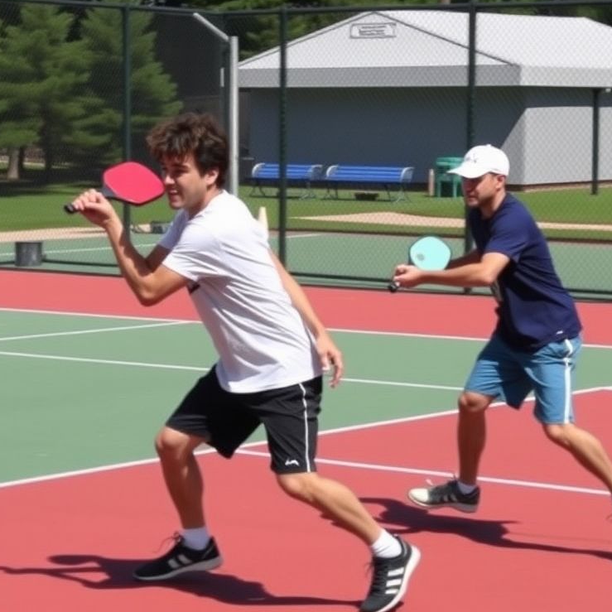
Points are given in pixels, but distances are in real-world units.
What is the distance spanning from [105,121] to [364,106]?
11.7 meters

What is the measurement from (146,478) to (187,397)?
7.53 ft

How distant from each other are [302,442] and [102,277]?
13919mm

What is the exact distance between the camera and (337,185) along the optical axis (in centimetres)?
3747

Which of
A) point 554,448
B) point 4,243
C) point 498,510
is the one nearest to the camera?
point 498,510

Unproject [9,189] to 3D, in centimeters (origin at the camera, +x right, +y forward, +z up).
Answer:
(-508, 3173, 200)

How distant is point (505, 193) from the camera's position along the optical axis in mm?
7535

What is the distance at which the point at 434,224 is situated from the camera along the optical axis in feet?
99.4

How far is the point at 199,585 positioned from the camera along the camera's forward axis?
6.89 meters

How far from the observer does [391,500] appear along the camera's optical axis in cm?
845

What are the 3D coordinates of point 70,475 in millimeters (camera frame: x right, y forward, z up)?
(-1134, 8918, -819)

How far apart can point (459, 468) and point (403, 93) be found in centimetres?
3083

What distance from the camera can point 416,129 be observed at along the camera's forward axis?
38.7 m

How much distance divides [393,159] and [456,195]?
353 centimetres

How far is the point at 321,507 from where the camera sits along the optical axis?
6335 mm

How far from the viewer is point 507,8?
17.7 metres

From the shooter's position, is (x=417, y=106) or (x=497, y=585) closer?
(x=497, y=585)

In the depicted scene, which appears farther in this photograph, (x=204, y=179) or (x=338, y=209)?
(x=338, y=209)

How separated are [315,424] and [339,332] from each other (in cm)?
878

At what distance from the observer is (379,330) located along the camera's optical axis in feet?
50.1

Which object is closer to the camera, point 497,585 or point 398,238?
point 497,585

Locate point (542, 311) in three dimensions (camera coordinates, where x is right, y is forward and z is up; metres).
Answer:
(0.96, 7.48, -0.02)

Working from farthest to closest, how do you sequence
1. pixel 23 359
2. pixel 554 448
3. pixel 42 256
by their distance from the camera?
1. pixel 42 256
2. pixel 23 359
3. pixel 554 448
